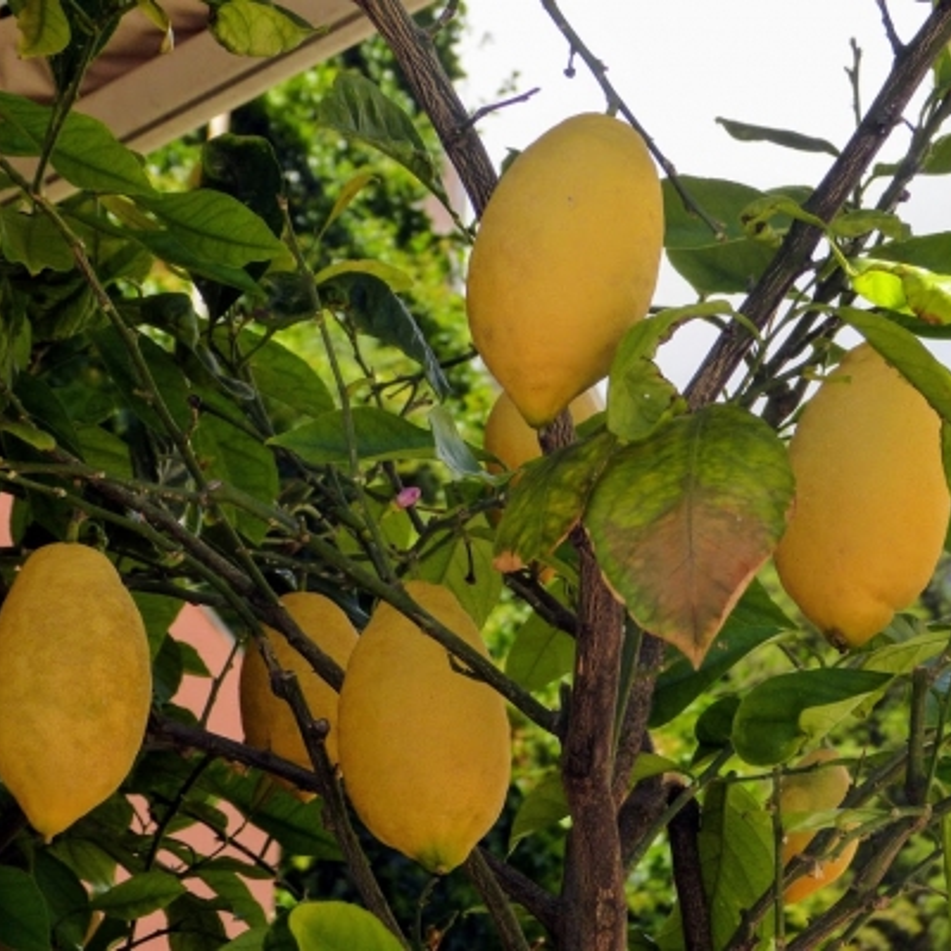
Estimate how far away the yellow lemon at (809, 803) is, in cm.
74.2
